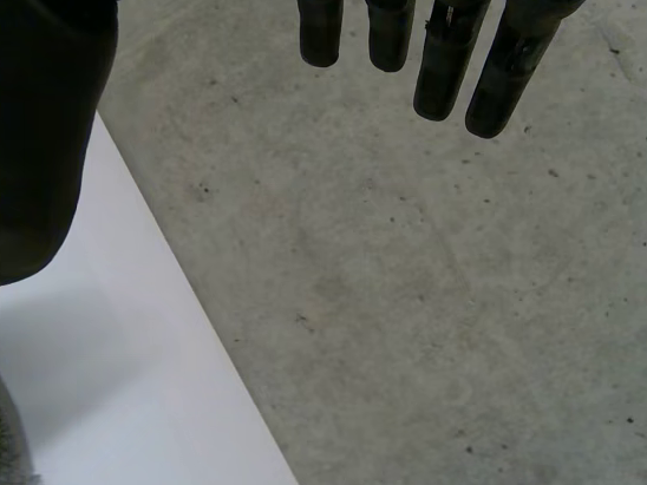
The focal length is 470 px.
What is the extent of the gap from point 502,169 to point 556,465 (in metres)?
0.348

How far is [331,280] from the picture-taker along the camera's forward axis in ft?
1.869

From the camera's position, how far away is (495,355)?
1.816 feet

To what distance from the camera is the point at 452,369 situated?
1.839 feet

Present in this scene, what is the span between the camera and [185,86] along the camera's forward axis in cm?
57.3

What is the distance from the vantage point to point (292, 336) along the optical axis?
1.905 ft

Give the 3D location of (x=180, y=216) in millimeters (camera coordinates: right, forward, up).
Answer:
(-184, 586, 33)

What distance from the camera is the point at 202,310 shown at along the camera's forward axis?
57.9cm

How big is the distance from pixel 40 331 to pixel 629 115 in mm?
617

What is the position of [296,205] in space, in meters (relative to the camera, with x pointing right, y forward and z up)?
(-0.033, 0.568, 0.045)

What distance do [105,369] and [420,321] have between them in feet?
1.137

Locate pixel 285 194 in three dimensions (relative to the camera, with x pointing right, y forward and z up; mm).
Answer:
(-48, 569, 59)

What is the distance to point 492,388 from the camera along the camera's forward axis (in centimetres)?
55.7

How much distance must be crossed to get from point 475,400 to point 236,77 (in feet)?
1.588

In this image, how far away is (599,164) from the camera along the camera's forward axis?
0.526m

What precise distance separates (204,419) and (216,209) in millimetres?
247

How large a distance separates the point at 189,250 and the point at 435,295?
30.8 cm

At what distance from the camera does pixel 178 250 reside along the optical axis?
1.928 ft
